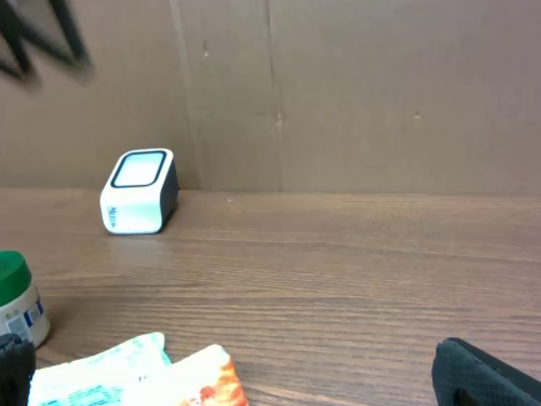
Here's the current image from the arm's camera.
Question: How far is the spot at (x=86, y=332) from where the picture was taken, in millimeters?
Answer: 382

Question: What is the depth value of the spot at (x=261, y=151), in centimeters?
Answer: 64.5

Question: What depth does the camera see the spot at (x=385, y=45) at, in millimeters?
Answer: 537

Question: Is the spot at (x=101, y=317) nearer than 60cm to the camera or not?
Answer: yes

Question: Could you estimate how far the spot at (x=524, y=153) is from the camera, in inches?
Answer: 21.5

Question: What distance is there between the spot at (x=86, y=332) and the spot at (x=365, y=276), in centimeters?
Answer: 28.8

